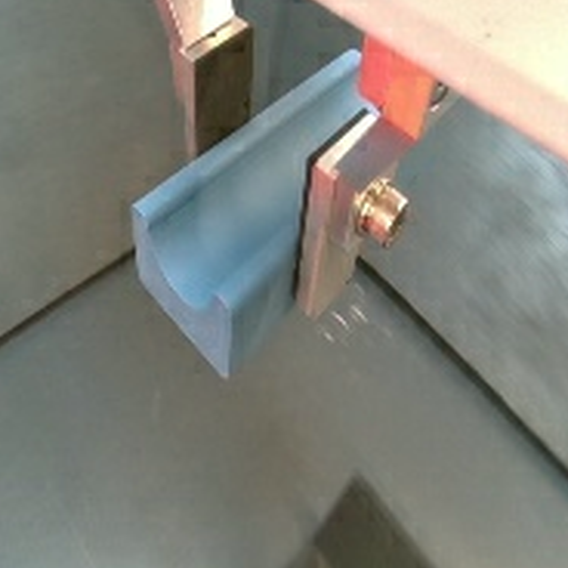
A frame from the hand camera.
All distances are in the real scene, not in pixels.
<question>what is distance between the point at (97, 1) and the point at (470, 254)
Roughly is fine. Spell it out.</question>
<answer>Twenty-nine centimetres</answer>
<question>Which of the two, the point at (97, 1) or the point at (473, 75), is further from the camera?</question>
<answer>The point at (97, 1)</answer>
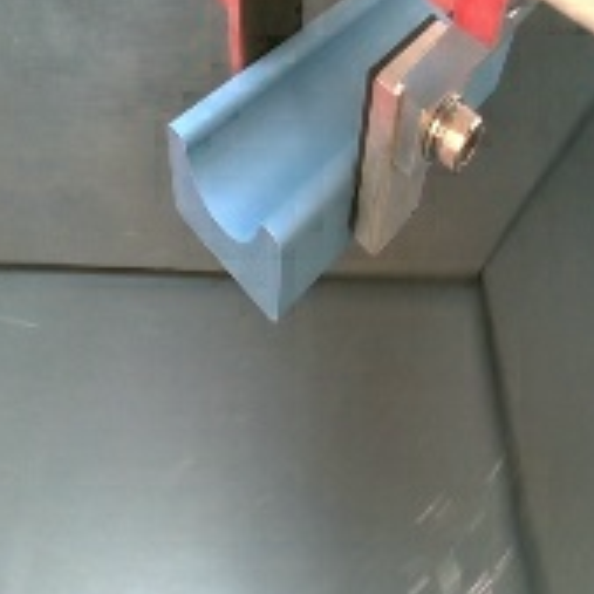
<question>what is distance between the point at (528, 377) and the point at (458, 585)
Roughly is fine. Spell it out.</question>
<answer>Nine centimetres</answer>
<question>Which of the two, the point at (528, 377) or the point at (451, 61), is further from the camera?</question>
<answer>The point at (528, 377)</answer>
